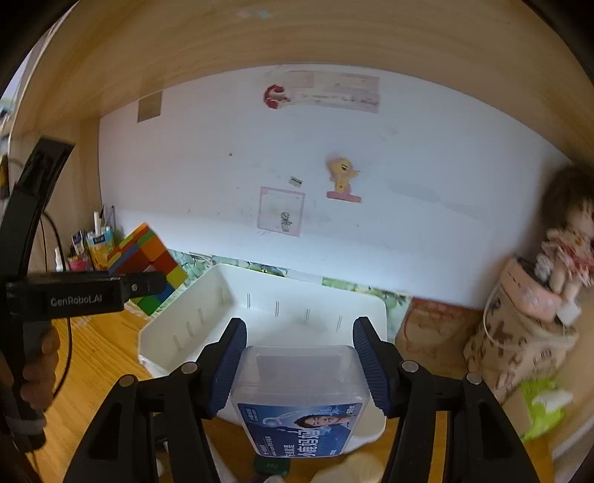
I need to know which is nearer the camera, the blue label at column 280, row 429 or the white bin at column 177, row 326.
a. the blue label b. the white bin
a
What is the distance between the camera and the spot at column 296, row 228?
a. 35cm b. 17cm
a
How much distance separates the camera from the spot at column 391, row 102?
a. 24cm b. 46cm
a
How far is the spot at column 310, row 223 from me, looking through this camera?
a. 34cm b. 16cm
a
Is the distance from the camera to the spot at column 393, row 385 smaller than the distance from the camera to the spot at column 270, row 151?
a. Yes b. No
a
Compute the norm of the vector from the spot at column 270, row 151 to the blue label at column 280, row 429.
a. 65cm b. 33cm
b
